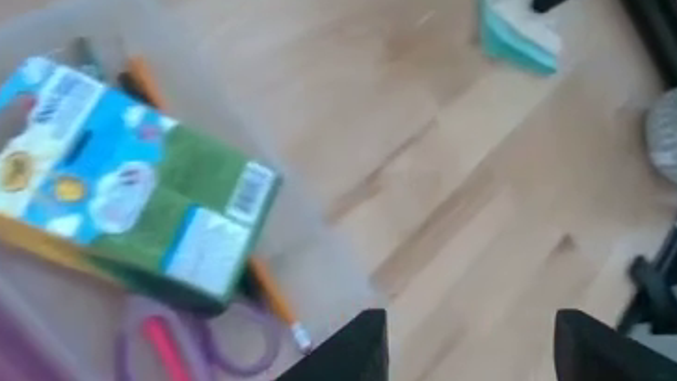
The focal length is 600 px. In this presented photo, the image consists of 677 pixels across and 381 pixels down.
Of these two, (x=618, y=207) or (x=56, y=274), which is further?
(x=618, y=207)

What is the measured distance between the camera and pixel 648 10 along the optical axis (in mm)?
579

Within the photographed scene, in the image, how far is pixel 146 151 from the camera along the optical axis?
0.896 ft

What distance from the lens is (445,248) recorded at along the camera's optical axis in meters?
0.40

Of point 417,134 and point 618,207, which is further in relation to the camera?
point 618,207

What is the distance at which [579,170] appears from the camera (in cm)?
49.2

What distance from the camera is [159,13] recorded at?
0.34 meters

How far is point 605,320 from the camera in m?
0.47

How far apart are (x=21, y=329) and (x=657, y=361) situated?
241 mm

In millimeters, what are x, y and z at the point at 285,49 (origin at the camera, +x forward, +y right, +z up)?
(377, -30, 84)

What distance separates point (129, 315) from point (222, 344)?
0.146ft

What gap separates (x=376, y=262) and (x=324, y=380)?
0.975 feet

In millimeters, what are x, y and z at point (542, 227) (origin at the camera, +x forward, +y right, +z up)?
(453, 159, -29)

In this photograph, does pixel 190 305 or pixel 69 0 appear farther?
pixel 69 0

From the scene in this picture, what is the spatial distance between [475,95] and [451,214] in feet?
0.33

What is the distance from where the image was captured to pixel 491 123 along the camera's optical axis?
17.79 inches

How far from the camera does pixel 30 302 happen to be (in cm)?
27.7
